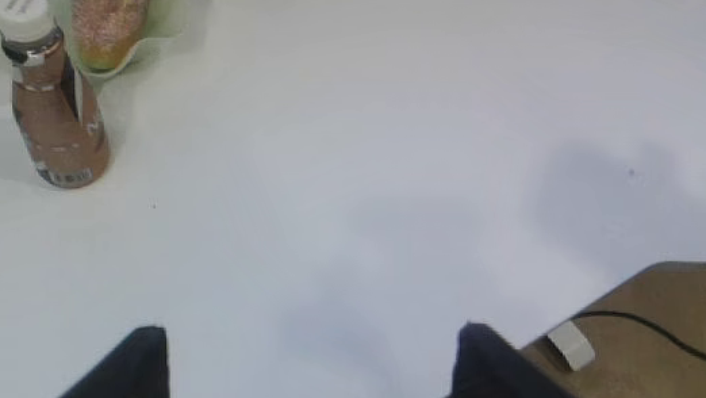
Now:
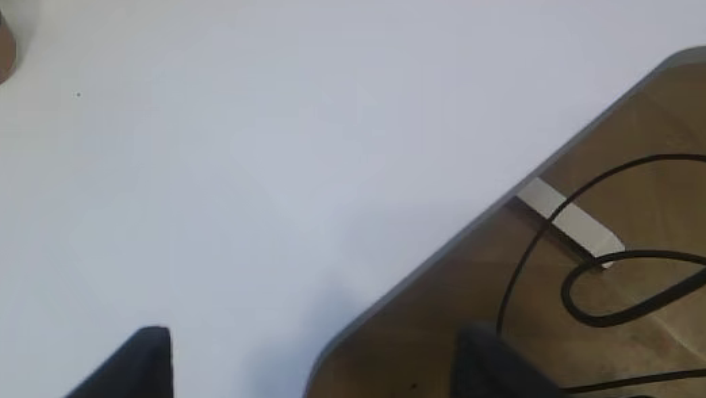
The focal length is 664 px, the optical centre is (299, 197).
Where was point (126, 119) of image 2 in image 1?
[191, 238]
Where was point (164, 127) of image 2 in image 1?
[221, 252]
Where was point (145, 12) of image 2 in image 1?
[220, 138]
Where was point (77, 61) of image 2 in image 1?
[158, 174]
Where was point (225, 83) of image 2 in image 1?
[277, 220]
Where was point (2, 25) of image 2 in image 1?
[104, 140]
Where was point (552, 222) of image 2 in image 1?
hidden
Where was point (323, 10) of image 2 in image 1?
[370, 166]
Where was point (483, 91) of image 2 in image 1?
[490, 271]
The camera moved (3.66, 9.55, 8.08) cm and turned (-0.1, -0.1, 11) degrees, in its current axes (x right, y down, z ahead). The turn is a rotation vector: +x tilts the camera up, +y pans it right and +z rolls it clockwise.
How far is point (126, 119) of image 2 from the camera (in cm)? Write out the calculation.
Match in image 1: (191, 238)
Lens distortion: small
Corrected for the turn = (191, 238) rotated by (0.1, 0.1, -11) degrees = (202, 257)
Shift in y = 257 − 119 = 138 px
Pixels from centre = 257 − 197 = 60 px
Depth = (focal length × move down − pixels from centre × move ahead) / shift = (664 × 9.55 − 60 × 8.08) / 138 = (6341.2 − 484.8) / 138 = 5856.4 / 138 = 42.4 cm
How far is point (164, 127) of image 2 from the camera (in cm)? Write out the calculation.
Match in image 1: (221, 252)
Lens distortion: small
Corrected for the turn = (221, 252) rotated by (0.1, 0.1, -11) degrees = (234, 265)
Shift in y = 265 − 127 = 138 px
Pixels from centre = 265 − 197 = 68 px
Depth = (focal length × move down − pixels from centre × move ahead) / shift = (664 × 9.55 − 68 × 8.08) / 138 = (6341.2 − 549.44) / 138 = 5791.76 / 138 = 42.0 cm
